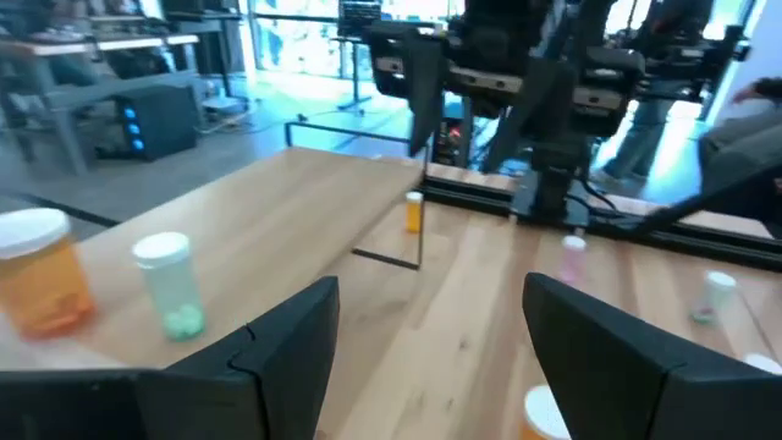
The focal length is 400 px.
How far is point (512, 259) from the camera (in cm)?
58.9
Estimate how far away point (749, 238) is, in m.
0.628
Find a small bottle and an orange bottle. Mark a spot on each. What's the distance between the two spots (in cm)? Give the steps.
Small bottle: pixel (161, 251), depth ≈ 21.8 cm
Orange bottle: pixel (44, 292), depth ≈ 22.3 cm
Gap across the image ≈ 7.4 cm
Depth gap = 22.3 − 21.8 = 0.5 cm
Distance = √(gap across the image² + depth gap²) = √(7.4² + 0.5²) = 7.4 cm
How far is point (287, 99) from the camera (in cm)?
461.0
